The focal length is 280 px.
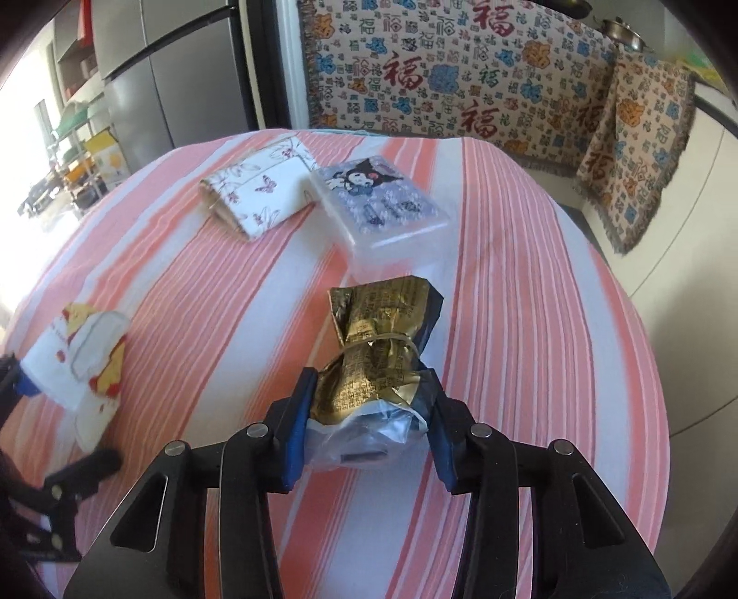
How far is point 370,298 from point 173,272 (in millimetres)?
141

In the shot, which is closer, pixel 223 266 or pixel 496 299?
pixel 496 299

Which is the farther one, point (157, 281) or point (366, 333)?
point (157, 281)

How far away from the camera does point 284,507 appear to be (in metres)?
0.087

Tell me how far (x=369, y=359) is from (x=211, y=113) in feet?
3.602

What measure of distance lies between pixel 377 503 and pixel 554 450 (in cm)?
6.6

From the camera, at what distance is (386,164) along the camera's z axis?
0.570ft

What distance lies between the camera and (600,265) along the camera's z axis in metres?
0.157

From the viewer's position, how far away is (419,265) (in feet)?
0.516

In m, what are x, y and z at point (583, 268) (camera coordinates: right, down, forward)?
(0.150, -0.026, 0.153)

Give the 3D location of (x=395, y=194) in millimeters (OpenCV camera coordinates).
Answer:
(17, -63, 151)

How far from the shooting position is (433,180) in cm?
20.9

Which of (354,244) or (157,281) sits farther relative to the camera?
(157,281)

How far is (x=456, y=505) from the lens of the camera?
0.281 feet

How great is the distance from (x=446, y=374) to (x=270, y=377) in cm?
7.8

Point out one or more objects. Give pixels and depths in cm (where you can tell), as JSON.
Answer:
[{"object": "crumpled gold foil wrapper", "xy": [378, 341], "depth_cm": 10.3}, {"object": "grey fridge", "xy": [152, 83]}]

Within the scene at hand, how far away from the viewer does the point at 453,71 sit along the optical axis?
0.572m

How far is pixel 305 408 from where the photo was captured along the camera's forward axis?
0.297 feet
